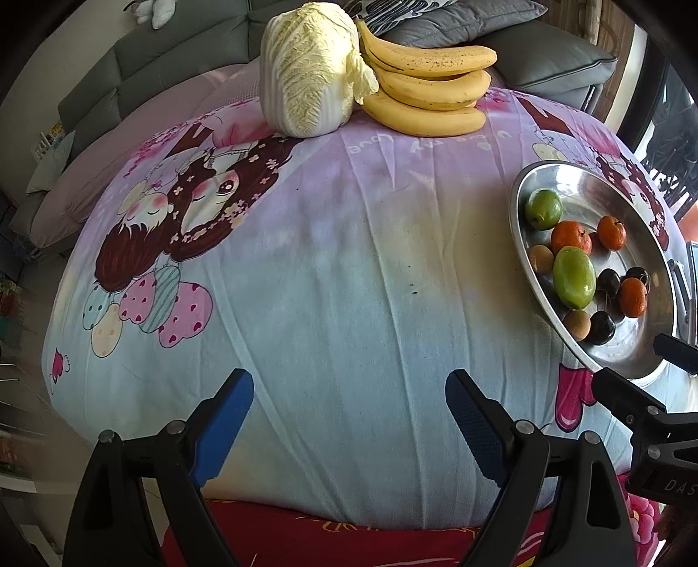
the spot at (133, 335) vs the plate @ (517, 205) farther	spot at (133, 335)
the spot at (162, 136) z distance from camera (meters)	0.387
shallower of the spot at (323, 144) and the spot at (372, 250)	spot at (372, 250)
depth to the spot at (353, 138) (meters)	0.266
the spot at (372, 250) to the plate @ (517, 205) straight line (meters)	0.130
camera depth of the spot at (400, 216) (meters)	0.220
